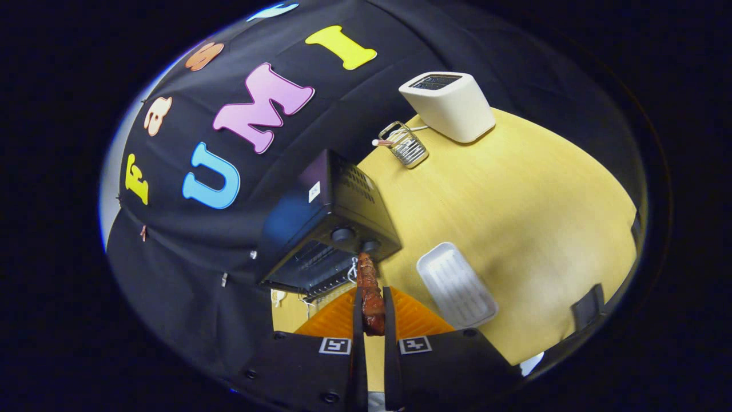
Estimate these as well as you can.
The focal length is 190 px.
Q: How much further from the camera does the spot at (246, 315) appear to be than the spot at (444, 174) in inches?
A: 11.8 inches
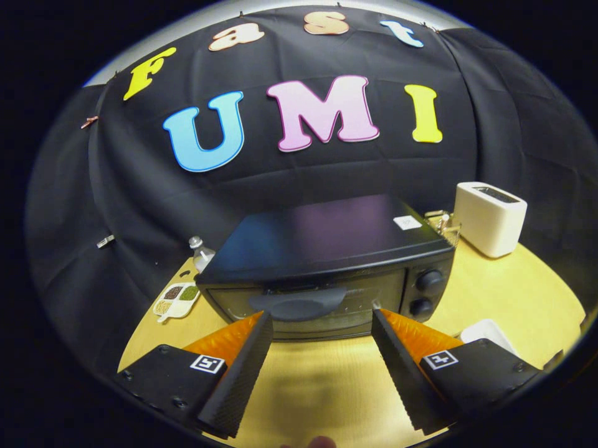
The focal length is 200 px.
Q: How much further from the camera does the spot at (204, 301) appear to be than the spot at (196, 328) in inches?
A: 3.4 inches
